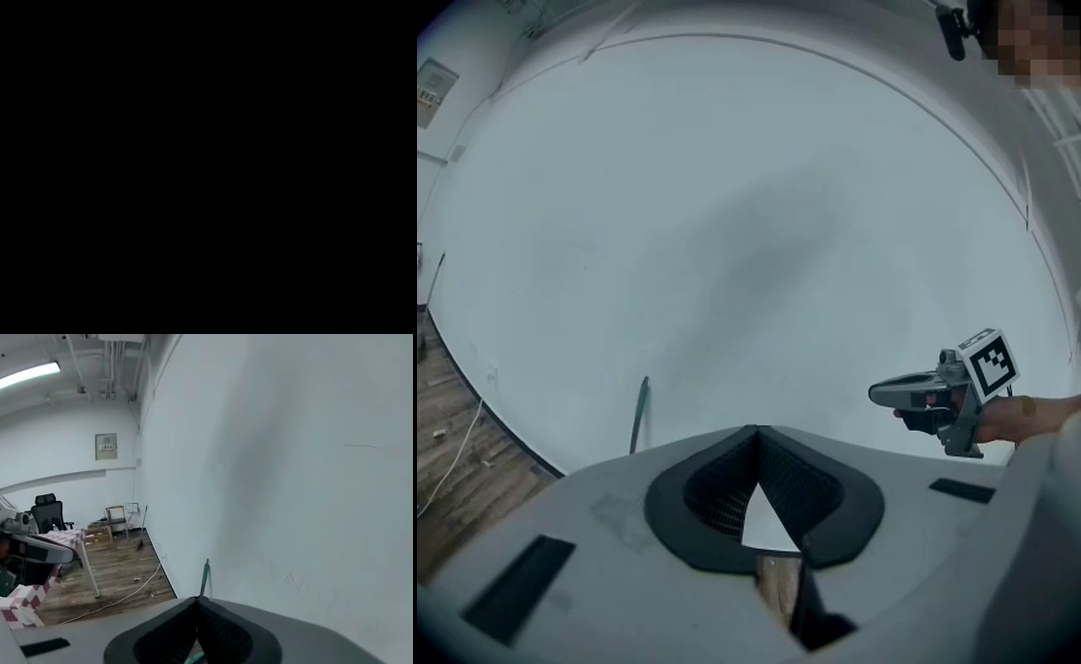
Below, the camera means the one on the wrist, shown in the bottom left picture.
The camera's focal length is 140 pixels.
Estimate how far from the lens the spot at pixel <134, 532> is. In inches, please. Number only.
117.4
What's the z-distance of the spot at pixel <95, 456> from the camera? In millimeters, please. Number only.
2513
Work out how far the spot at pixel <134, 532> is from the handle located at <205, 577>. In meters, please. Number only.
2.918
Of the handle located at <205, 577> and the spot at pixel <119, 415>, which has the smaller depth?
handle located at <205, 577>
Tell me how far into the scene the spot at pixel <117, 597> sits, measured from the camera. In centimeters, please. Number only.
109.5
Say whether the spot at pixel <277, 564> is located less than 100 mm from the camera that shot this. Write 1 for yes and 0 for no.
0
